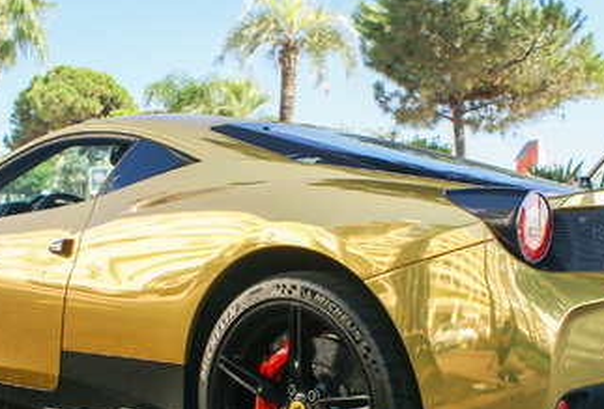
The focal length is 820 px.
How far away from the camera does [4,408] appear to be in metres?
3.60

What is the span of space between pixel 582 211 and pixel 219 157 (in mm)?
1112

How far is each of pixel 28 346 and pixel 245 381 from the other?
1.01 metres

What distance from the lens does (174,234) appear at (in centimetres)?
246

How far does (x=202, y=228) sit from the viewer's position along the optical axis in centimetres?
240

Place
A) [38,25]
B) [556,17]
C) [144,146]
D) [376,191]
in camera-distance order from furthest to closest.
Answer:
[38,25] > [556,17] > [144,146] > [376,191]

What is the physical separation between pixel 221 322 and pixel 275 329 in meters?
0.16

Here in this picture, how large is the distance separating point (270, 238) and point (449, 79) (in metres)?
24.2

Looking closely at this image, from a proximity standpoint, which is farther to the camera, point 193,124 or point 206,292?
point 193,124

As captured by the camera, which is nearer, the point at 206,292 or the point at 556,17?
the point at 206,292

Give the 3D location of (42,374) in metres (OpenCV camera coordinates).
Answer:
(-0.91, 0.60, 2.79)

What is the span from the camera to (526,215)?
1.90m

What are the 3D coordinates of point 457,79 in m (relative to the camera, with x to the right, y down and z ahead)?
(4.68, -3.75, 25.48)

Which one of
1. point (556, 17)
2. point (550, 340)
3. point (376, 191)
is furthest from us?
point (556, 17)

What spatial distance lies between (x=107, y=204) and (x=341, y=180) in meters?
0.89

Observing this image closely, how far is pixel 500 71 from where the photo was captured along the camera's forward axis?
2579cm

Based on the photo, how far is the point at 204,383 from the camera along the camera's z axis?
232 cm

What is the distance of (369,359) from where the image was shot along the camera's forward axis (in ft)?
6.47

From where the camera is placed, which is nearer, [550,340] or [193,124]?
[550,340]

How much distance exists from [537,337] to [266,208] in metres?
0.85

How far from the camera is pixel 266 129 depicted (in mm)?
2824

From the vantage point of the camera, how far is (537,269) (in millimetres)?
1871

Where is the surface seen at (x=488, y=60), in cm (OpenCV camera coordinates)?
(559, -427, 2535)
